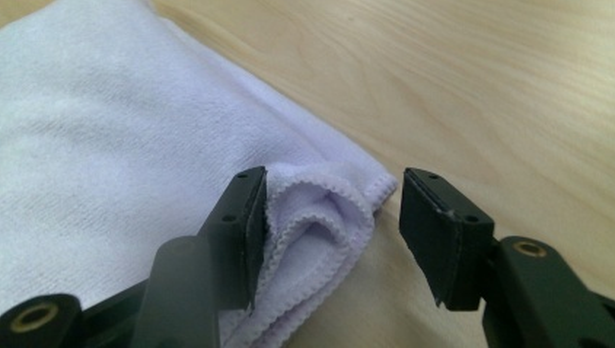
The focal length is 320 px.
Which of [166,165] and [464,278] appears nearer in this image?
[464,278]

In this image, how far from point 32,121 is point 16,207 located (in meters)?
0.028

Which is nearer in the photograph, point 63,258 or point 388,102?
point 63,258

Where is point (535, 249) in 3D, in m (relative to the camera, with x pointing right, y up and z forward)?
(0.047, -0.016, 0.065)

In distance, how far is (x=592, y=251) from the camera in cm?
11.3

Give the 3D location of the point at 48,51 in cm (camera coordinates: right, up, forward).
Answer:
(-9.5, 4.5, 11.5)

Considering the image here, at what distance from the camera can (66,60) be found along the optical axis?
11.3 cm

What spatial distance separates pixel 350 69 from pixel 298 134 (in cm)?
6.3

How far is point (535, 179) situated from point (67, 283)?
16.2 centimetres

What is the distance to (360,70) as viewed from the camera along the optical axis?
15.7 centimetres

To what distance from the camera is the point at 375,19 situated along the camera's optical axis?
171mm

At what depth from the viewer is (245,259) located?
0.070 meters

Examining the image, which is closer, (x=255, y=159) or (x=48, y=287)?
(x=48, y=287)

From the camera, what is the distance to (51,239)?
0.281 feet

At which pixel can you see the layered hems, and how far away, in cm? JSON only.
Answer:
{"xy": [319, 217], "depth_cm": 8.9}

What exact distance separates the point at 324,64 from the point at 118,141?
0.332ft

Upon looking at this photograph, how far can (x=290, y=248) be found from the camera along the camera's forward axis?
0.307 ft

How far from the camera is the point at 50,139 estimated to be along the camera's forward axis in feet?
0.319
